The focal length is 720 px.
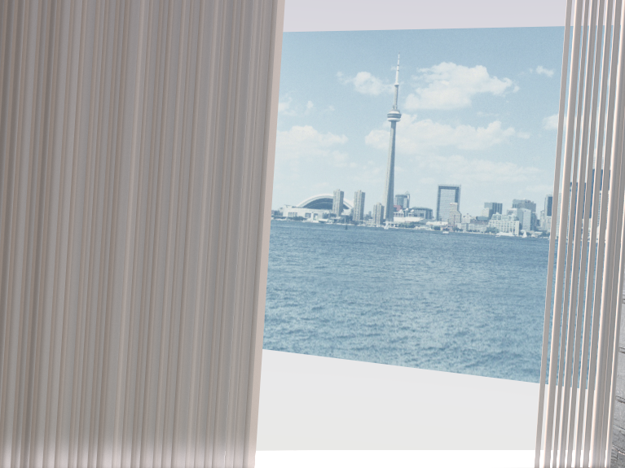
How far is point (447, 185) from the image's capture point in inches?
1219

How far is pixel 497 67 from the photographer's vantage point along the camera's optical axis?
99.6 ft

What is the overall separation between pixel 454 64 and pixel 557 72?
4.23 meters

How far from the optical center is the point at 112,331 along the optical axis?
2061 mm

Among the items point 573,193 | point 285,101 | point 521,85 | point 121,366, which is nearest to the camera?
point 121,366

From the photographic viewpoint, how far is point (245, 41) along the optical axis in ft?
6.95

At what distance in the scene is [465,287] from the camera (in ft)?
101

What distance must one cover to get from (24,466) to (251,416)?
64 cm

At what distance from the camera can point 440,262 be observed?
31025 millimetres

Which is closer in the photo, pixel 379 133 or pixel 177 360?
pixel 177 360

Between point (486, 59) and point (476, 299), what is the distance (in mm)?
10197

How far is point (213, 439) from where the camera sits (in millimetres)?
2149

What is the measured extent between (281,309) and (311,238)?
358 cm

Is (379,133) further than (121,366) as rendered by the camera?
Yes

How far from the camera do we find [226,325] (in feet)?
6.95

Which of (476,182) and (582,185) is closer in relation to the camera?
(582,185)

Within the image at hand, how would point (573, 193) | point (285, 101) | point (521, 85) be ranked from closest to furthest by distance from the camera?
point (573, 193), point (521, 85), point (285, 101)

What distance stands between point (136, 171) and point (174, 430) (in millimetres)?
758

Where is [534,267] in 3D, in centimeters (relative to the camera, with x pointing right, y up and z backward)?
(915, -138, -2985)

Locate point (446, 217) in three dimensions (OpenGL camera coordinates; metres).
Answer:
(5.73, 0.70, -30.97)

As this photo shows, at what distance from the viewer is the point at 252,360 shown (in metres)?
2.13

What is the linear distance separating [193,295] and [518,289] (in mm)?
29368

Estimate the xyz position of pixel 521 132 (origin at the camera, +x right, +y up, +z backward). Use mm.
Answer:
(8673, 4234, -30050)
